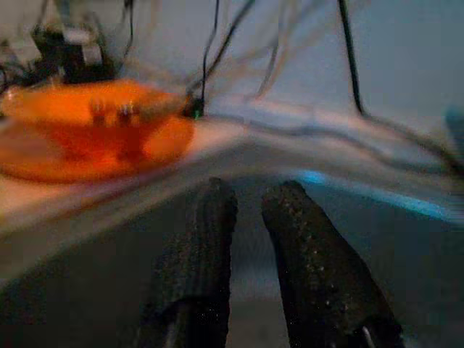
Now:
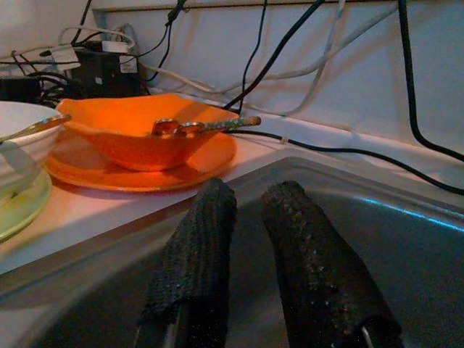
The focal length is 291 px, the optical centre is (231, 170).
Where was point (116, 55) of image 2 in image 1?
[78, 44]
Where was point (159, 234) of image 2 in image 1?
[105, 217]
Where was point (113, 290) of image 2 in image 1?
[54, 271]
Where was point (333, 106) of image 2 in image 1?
[290, 87]
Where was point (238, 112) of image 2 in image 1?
[201, 97]
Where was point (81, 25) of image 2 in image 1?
[41, 15]
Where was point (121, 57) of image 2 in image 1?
[83, 46]
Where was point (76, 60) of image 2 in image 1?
[37, 51]
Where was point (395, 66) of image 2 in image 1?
[343, 45]
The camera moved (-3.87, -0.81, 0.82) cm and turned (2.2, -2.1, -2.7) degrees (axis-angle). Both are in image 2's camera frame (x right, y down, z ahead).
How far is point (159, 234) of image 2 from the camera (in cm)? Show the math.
Same point in image 1: (105, 217)
Lens distortion: small
Corrected for the turn = (105, 217) rotated by (-2.2, 2.1, 2.7) degrees = (114, 222)
Disparity in x = 114 - 159 = -45 px
Pixels from centre = 114 - 231 = -117 px
Depth = (focal length * move right - pixels from centre * move ahead) / disparity = (291 * (-3.87) - (-117) * 0.82) / (-45) = (-1126.17 - (-95.94)) / (-45) = -1030.23 / (-45) = 22.9 cm
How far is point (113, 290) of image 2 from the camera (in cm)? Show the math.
Same point in image 1: (54, 271)
Lens distortion: small
Corrected for the turn = (54, 271) rotated by (-2.2, 2.1, 2.7) degrees = (61, 273)
Disparity in x = 61 - 113 = -52 px
Pixels from centre = 61 - 231 = -170 px
Depth = (focal length * move right - pixels from centre * move ahead) / disparity = (291 * (-3.87) - (-170) * 0.82) / (-52) = (-1126.17 - (-139.4)) / (-52) = -986.77 / (-52) = 19.0 cm
